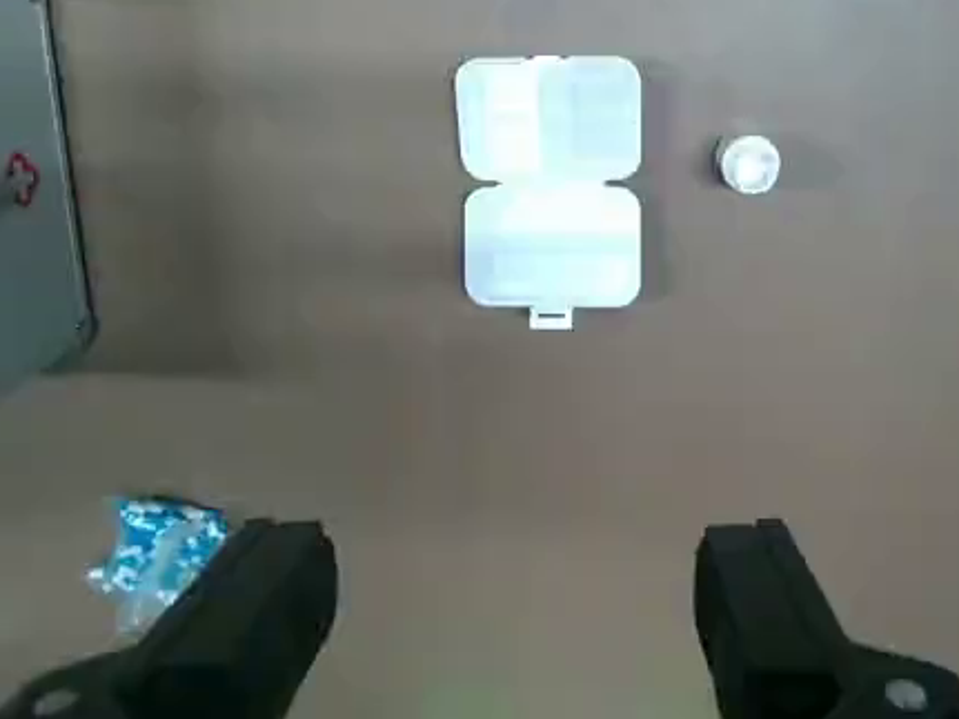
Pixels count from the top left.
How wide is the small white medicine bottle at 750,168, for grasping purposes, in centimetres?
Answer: 3.8
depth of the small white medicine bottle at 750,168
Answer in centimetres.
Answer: 48.4
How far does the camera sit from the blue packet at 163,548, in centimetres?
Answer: 60.8
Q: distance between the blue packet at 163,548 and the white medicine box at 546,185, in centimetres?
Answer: 37.9
